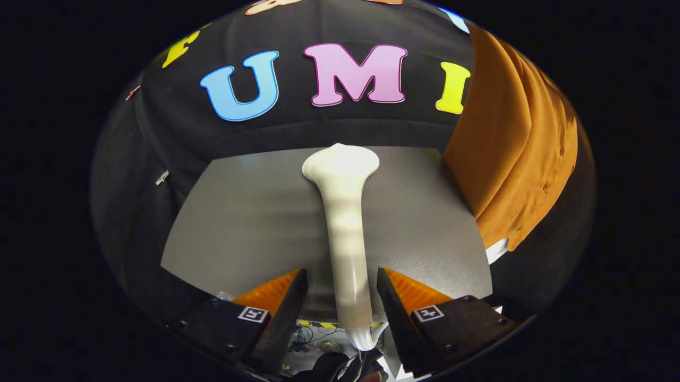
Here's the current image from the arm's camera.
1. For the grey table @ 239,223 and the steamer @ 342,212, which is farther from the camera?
grey table
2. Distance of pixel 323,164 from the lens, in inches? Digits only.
9.7
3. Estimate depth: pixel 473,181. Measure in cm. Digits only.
19.9
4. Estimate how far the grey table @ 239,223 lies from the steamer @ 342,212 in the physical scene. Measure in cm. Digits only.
16.6
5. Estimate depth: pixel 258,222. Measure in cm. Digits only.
22.7
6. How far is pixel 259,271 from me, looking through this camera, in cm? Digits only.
17.8
